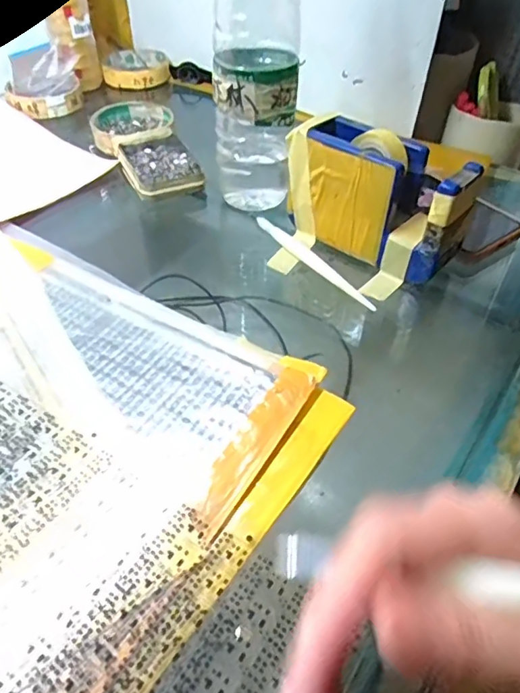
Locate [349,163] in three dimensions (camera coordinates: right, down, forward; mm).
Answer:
(62, -128, 360)

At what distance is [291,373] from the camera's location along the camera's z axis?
30.6 centimetres

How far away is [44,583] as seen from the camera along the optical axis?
22.2 cm

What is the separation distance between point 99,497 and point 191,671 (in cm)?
8.8

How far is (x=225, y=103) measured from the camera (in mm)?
392

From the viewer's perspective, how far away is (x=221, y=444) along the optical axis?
27.5 cm

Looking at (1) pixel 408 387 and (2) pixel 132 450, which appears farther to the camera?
(1) pixel 408 387

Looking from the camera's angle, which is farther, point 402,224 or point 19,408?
point 402,224

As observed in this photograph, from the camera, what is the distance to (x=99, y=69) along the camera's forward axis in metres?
0.657

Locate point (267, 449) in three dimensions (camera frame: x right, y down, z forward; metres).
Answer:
(0.004, 0.054, 0.272)

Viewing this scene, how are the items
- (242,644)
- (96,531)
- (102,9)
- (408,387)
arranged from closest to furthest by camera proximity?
(242,644)
(96,531)
(408,387)
(102,9)

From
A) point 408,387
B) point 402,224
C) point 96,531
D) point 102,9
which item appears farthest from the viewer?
point 102,9

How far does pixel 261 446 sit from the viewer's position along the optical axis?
10.78 inches

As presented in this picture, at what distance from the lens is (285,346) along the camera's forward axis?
1.906 feet

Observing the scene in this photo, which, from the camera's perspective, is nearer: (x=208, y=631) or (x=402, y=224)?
(x=208, y=631)

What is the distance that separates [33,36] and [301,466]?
615 mm

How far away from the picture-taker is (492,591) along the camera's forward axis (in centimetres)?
14.7

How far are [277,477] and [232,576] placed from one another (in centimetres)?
5.3

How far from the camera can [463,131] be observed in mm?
541

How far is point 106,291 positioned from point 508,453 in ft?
0.906

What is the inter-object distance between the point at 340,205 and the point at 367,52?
0.244 metres

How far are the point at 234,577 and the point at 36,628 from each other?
0.083 m

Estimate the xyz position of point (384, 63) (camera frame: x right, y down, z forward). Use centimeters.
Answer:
(12.5, -28.4, 52.0)
